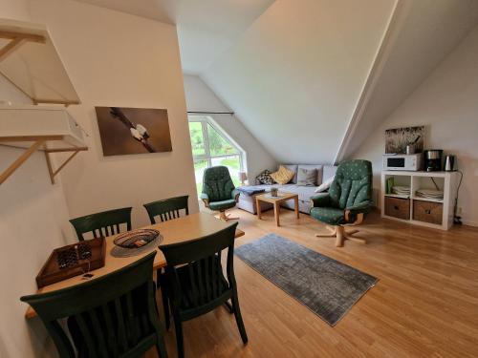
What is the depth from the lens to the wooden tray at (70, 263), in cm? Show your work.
Edges: (35, 277), (105, 251)
True size across the line of sight ≈ 42.3 cm
Apparent size = sqrt((105 - 35)^2 + (277 - 251)^2) = 75 px
Focal length ≈ 200 px
Distance = focal length * true size / apparent size = 200 * 42.3 / 75 = 112.8 cm
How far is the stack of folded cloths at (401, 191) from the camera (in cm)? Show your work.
Edges: (392, 190), (410, 191)
True size across the line of sight ≈ 27.9 cm
Apparent size = sqrt((410 - 392)^2 + (191 - 190)^2) = 18 px
Distance = focal length * true size / apparent size = 200 * 27.9 / 18 = 310.0 cm
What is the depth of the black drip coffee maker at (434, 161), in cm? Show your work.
Edges: (433, 149), (433, 171)
True size across the line of sight ≈ 31.1 cm
Apparent size = 171 - 149 = 22 px
Distance = focal length * true size / apparent size = 200 * 31.1 / 22 = 282.7 cm
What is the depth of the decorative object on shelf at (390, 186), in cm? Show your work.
Edges: (390, 176), (389, 193)
True size across the line of sight ≈ 28.3 cm
Apparent size = sqrt((390 - 389)^2 + (193 - 176)^2) = 17 px
Distance = focal length * true size / apparent size = 200 * 28.3 / 17 = 332.9 cm
